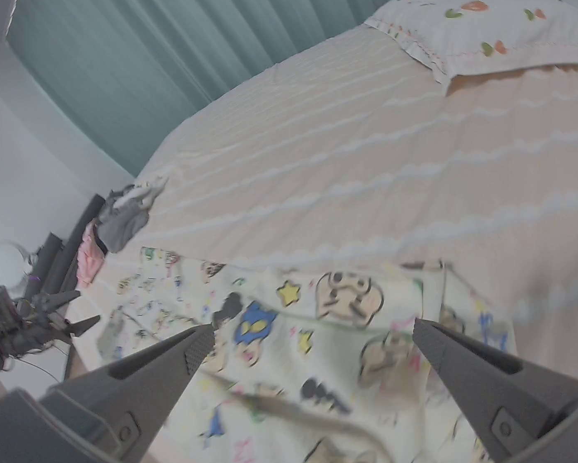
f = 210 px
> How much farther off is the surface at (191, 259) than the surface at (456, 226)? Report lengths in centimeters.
Around 17.1 centimetres, I think.
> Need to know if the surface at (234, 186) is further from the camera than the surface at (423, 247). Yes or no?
yes
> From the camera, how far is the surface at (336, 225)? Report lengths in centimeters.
The depth is 21.7 centimetres.
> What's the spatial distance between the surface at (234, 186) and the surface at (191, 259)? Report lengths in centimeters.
I'd say 14.7 centimetres.
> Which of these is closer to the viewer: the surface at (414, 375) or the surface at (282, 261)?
That would be the surface at (414, 375).
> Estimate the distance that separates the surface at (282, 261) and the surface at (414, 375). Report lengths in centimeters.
I get 16.1 centimetres.
